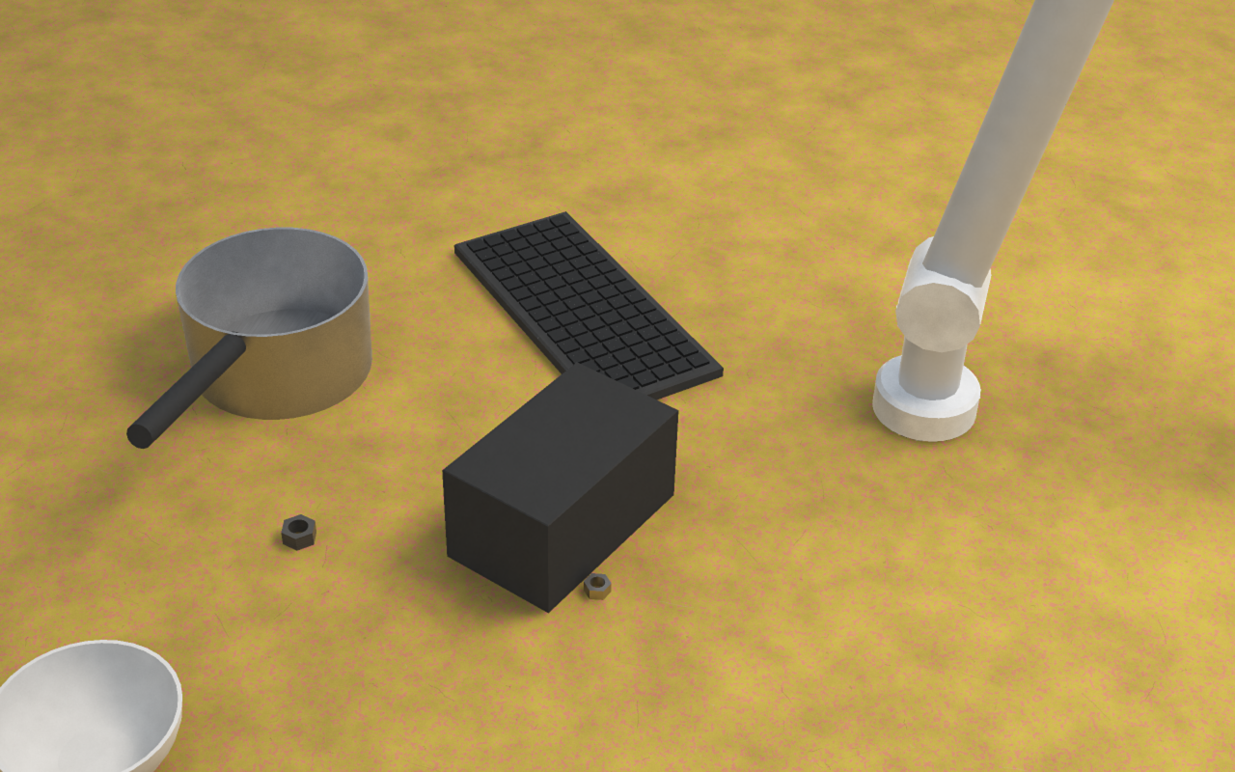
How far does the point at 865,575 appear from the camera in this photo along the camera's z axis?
1382 millimetres

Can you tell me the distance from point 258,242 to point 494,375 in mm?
256

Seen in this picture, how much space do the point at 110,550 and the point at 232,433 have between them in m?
0.166

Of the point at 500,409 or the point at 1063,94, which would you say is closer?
the point at 1063,94

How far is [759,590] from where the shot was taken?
1367 millimetres

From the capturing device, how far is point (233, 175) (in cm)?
183.8

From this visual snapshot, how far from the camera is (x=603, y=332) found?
1.603 meters

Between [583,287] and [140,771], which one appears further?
[583,287]

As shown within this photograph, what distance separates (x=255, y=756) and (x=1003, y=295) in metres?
0.873

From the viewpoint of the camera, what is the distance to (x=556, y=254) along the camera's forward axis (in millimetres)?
1703

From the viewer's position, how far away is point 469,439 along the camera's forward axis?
4.935 feet

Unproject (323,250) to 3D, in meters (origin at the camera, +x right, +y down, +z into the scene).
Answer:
(-0.276, -0.127, 1.593)

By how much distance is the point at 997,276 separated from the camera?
171.8cm

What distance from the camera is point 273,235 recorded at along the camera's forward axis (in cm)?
159.1

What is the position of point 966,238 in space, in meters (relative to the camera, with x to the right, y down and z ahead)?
(0.286, -0.121, 1.395)

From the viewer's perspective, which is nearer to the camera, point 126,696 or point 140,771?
point 140,771

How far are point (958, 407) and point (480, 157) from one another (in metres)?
0.649
